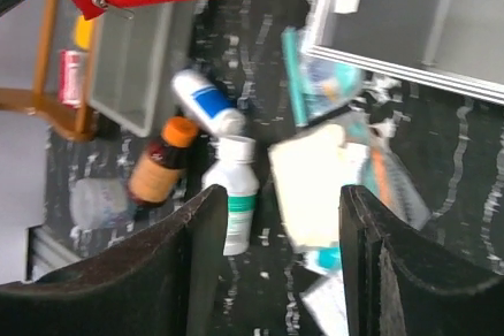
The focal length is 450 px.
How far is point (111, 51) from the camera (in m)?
0.547
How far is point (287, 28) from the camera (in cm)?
38.3
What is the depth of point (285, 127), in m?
0.385
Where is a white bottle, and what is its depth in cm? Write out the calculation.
Position in the image: (233, 172)
Endpoints: (230, 136), (230, 254)
Size in pixels = 254 − 136 = 118 px
Real size ≈ 10.2 cm
Depth = focal length × real size / size in pixels = 450 × 10.2 / 118 = 38.9 cm
